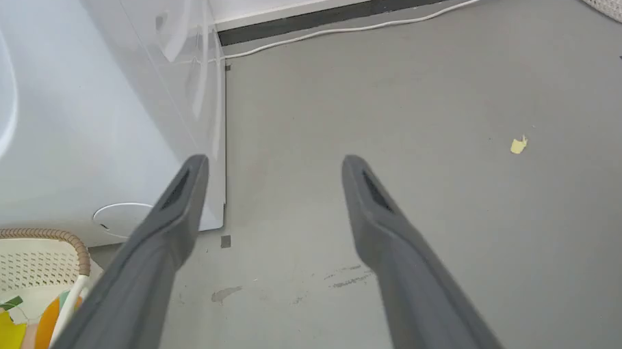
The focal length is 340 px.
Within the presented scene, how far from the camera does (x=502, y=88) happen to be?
693 mm

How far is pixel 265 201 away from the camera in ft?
1.907

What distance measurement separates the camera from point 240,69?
30.99 inches

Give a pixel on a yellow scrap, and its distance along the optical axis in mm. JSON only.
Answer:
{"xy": [518, 143], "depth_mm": 619}

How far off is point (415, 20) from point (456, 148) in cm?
38.4

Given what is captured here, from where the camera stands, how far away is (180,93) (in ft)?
1.424

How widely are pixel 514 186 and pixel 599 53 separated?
41.1cm

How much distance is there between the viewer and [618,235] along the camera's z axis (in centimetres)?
51.1

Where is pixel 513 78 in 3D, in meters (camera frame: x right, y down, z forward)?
(0.398, -0.190, 0.706)

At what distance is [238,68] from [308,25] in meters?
0.204

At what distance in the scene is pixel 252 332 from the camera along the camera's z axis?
0.457 meters

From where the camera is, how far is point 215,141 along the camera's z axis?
58.6cm

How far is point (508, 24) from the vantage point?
0.801 metres

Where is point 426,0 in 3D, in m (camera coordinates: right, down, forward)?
(0.277, -0.423, 0.839)

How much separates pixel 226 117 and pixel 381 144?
32.3 cm

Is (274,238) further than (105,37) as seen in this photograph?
Yes

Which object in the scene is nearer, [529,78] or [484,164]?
[484,164]

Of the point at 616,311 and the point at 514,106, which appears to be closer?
the point at 616,311
